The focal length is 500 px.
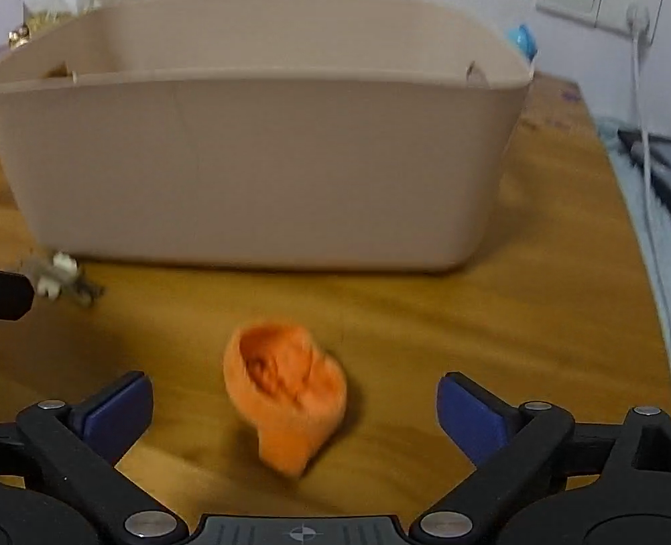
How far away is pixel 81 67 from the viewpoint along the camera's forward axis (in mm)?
318

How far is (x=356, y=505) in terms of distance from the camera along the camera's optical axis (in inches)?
7.03

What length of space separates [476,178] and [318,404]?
128 millimetres

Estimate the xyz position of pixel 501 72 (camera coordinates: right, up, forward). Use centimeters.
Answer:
(9.8, 11.5, 26.3)

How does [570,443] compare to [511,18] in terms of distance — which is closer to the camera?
[570,443]

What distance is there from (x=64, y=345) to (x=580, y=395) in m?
0.259

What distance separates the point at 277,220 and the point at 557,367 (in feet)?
0.520

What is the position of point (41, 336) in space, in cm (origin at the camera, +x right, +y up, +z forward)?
(-15.3, -3.4, 22.8)

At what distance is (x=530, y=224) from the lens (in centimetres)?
32.5

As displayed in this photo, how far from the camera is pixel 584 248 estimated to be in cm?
31.0

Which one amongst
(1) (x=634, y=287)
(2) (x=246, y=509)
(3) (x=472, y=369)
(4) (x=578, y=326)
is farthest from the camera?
(1) (x=634, y=287)

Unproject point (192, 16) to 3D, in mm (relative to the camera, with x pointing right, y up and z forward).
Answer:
(-110, 200, 343)

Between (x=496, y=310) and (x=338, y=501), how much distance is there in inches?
5.35

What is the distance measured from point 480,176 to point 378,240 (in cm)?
6.0

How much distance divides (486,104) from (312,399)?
0.142m

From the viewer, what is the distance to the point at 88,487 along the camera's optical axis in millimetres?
63

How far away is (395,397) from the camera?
219 mm

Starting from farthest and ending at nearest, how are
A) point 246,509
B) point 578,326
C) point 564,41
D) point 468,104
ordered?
point 564,41 > point 578,326 > point 468,104 > point 246,509

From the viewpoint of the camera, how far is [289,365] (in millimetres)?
199

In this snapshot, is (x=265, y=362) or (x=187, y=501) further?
(x=265, y=362)

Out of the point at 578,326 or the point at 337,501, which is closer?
the point at 337,501

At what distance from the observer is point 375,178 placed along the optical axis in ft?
0.734

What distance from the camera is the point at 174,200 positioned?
0.231m
